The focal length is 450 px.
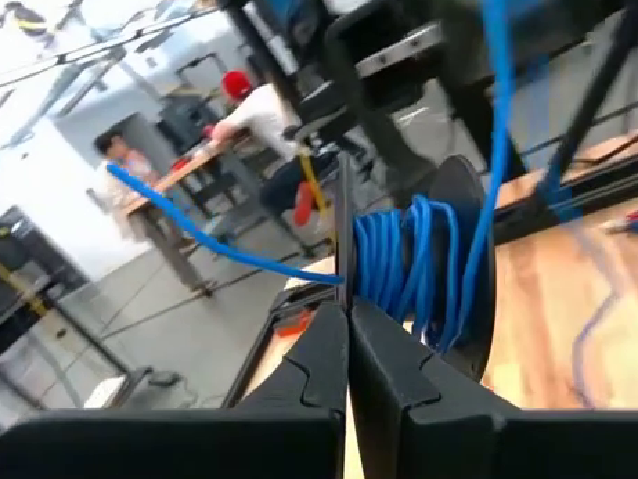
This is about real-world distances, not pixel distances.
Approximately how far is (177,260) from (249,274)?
621 mm

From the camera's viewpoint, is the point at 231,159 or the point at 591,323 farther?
the point at 231,159

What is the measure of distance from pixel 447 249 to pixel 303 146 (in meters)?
1.09

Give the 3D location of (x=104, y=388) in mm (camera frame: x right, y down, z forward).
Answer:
(-1468, 1017, 3011)

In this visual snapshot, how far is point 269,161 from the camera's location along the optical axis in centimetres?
326.6

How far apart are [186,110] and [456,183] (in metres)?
3.97

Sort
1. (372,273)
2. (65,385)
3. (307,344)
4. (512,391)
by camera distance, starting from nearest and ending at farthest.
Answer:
(307,344) → (372,273) → (512,391) → (65,385)

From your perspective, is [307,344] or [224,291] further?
[224,291]

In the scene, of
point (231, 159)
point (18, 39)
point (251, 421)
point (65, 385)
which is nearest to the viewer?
point (251, 421)

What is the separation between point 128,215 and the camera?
3509 mm

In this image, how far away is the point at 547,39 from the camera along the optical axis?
241mm

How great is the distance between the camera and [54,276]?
8.786 ft

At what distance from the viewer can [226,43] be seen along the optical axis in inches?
198.84

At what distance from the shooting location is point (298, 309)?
880 mm

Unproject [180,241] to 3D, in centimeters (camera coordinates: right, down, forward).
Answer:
(-119.6, 1.8, 384.3)

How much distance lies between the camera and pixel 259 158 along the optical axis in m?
3.25

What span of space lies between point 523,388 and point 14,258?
283.4 centimetres

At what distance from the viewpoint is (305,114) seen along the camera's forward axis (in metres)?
1.12

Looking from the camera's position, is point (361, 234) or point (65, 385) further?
point (65, 385)

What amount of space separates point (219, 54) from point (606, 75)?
5142mm

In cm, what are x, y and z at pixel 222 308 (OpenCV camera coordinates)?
(-76.8, 54.1, 353.0)

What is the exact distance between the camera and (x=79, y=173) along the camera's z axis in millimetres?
5086

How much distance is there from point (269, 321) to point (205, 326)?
2665 mm
